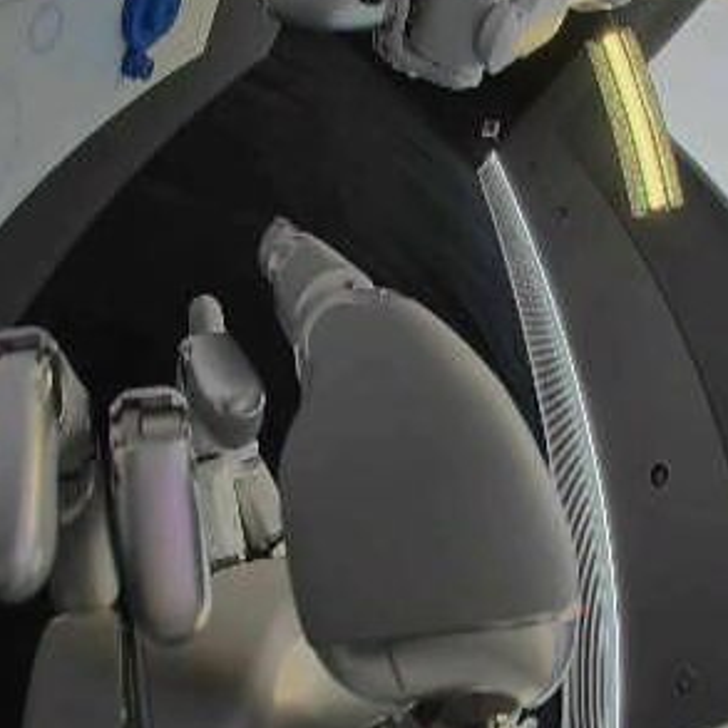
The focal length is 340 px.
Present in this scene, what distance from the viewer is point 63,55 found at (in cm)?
10.9

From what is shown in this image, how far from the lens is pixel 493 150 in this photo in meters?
2.64

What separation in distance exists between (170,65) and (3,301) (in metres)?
0.24

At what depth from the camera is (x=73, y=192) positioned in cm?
20.0

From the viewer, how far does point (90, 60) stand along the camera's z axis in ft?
0.44

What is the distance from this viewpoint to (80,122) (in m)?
0.16

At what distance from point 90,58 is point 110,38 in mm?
21

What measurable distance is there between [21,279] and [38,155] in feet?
0.30

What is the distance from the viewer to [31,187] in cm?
13.4

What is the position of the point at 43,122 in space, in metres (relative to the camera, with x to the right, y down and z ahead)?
(-0.186, -0.120, 0.121)

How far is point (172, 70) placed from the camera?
0.853ft

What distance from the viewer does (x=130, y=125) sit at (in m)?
0.24

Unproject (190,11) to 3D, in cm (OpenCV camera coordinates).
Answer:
(-15.0, -27.0, 22.1)

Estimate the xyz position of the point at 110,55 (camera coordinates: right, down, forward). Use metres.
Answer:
(-0.168, -0.177, 0.152)

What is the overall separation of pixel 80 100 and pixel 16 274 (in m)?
0.12

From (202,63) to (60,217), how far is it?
10.03 inches

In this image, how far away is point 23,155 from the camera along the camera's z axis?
116 millimetres
